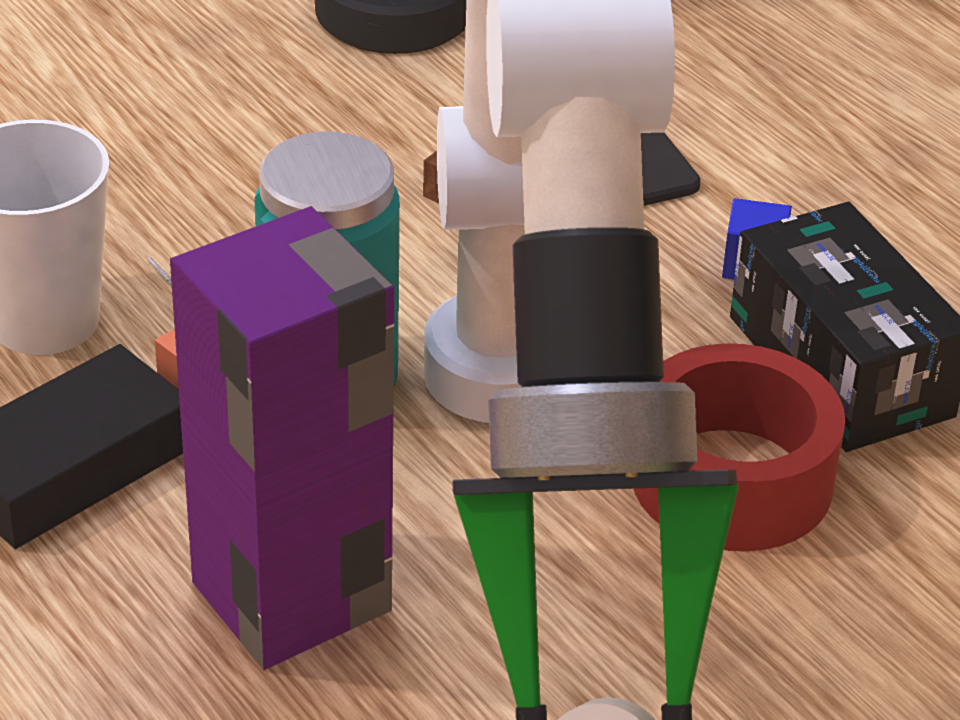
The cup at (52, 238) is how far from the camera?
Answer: I'd say 1.228 m.
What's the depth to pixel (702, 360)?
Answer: Roughly 1.226 m.
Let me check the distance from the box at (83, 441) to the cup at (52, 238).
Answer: Roughly 0.113 m in a straight line.
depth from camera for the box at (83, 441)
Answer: Approximately 1.188 m.
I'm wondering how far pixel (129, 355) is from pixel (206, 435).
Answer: They're about 0.182 m apart.
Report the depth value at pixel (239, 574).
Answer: 1.099 m or so.
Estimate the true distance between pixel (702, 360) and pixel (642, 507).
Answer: The distance is about 0.082 m.
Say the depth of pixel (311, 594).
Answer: 1.107 m or so.
